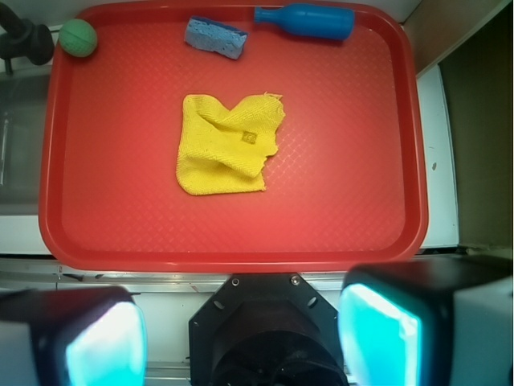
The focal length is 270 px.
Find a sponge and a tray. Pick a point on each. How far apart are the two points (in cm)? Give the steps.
Sponge: pixel (216, 36), depth ≈ 28.9 cm
Tray: pixel (352, 202), depth ≈ 29.3 cm
Gap in the image plane ≈ 23.9 cm
Depth gap = 29.3 − 28.9 = 0.4 cm
Total distance = √(gap in the image plane² + depth gap²) = √(23.9² + 0.4²) = 23.9 cm
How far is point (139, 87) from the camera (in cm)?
29.8
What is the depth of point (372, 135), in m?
0.298
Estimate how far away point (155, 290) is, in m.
0.283
